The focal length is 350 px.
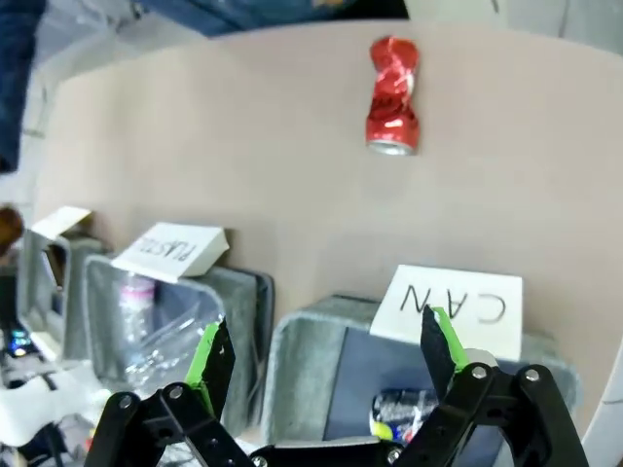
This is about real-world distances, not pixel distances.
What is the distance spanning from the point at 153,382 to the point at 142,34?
2097mm

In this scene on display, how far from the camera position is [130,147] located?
562mm

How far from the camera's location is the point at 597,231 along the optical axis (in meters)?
0.289

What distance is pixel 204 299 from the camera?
1.536 ft

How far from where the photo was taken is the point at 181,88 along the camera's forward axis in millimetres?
516

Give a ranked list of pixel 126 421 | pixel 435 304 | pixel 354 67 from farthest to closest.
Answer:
pixel 354 67 → pixel 435 304 → pixel 126 421

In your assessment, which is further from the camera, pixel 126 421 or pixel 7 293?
pixel 7 293

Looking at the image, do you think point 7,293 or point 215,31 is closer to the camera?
point 215,31

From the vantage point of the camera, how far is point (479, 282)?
30.5cm

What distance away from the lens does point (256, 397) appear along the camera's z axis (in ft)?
1.389

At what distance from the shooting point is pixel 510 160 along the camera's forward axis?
0.330m

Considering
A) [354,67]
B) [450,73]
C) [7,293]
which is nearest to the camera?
[450,73]

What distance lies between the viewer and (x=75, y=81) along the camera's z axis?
0.679 metres

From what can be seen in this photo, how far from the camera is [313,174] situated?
42.1cm

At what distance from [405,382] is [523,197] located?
9.36 inches

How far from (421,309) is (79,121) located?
784 millimetres

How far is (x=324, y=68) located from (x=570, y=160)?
12.32 inches

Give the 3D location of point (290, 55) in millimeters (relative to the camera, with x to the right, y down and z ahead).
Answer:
(-29, -248, 438)

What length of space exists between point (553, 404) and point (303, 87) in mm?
435

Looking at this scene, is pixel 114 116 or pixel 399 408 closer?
pixel 399 408

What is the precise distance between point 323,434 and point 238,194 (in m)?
0.327

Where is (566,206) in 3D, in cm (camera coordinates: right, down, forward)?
(26.5, -3.4, 30.5)

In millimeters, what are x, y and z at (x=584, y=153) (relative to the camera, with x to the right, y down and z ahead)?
(292, -93, 294)
